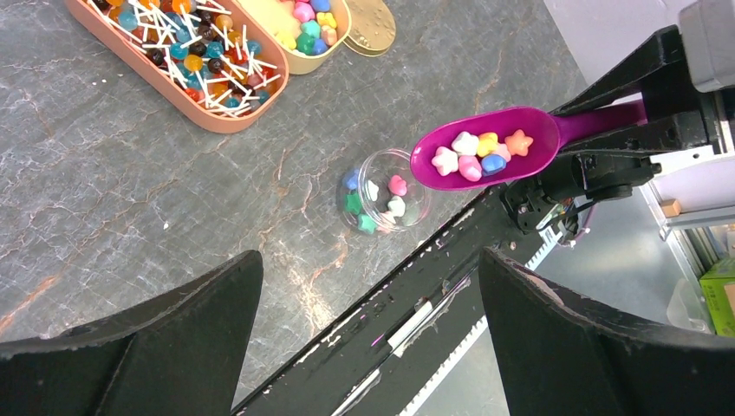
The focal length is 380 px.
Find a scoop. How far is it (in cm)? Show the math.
Position in the image: (555, 132)
Edges: (520, 107), (535, 173)
Apparent size = √((535 − 520)² + (173 − 107)²) = 68 px
Physical size ≈ 5.5 cm
Distance = focal length × physical size / apparent size = 380 × 5.5 / 68 = 30.7 cm
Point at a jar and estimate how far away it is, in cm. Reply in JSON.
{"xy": [387, 165], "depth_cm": 43.9}
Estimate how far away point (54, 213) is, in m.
0.279
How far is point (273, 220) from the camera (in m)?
0.361
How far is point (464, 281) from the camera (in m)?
0.459
